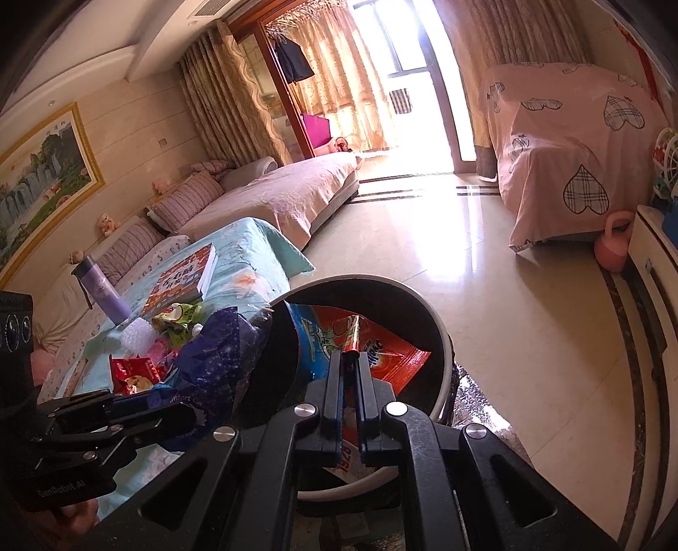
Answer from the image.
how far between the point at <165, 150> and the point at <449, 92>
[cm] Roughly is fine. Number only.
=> 278
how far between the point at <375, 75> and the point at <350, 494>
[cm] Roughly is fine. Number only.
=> 365
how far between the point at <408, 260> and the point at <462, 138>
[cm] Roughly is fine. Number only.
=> 131
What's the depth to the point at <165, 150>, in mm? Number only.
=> 2012
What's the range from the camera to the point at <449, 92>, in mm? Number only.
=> 1391
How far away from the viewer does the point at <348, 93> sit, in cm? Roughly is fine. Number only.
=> 276
